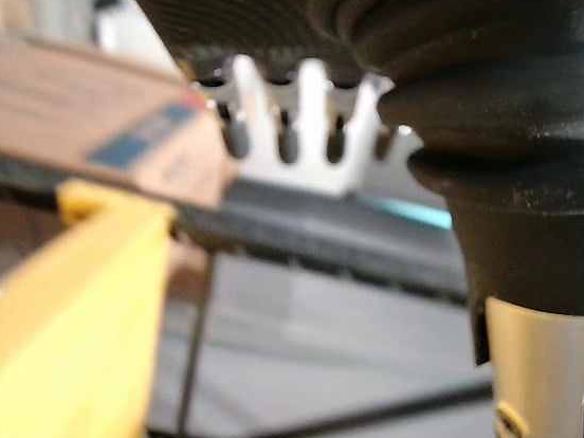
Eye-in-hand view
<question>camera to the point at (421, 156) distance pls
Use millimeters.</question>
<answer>around 70mm</answer>
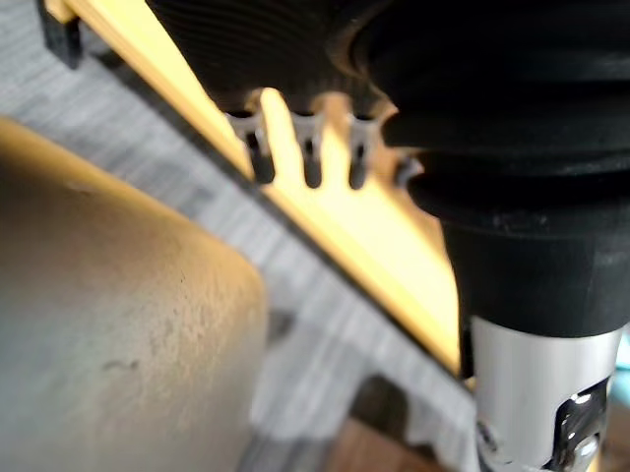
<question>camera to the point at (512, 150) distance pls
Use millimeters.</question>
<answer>around 53mm</answer>
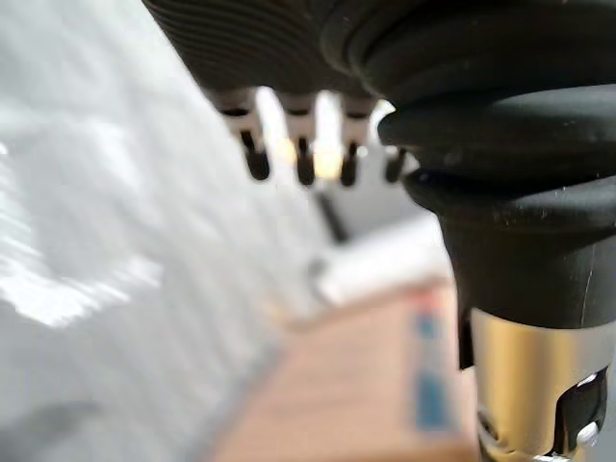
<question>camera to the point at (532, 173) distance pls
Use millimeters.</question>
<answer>around 52mm</answer>
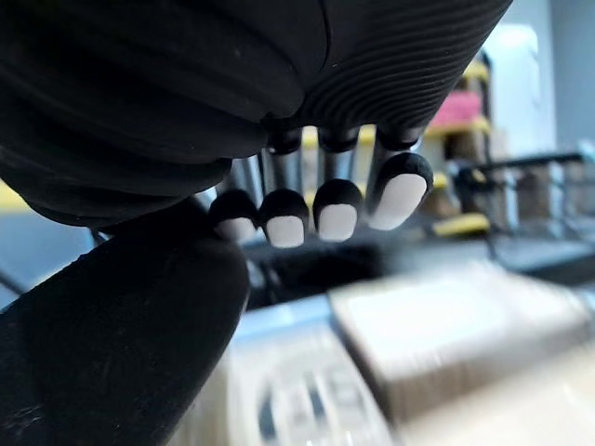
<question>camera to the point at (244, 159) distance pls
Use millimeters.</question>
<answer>around 124mm</answer>
